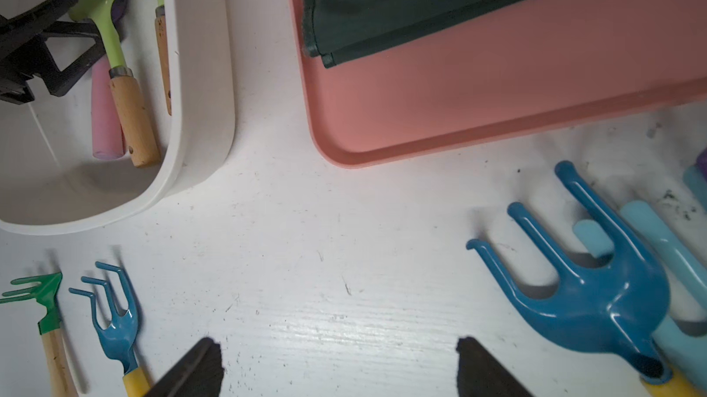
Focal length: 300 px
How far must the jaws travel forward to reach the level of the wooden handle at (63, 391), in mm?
142 millimeters.

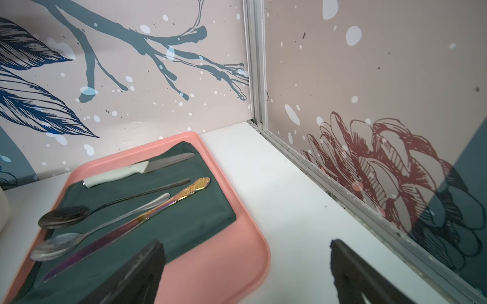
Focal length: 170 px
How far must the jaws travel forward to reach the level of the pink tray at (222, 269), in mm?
54 millimeters.

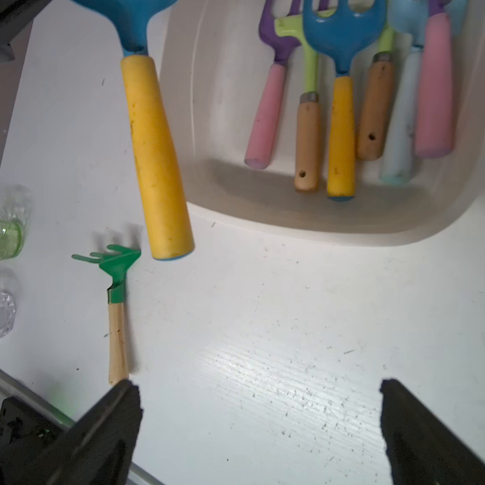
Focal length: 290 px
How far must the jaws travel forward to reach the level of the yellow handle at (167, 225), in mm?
65 millimeters.

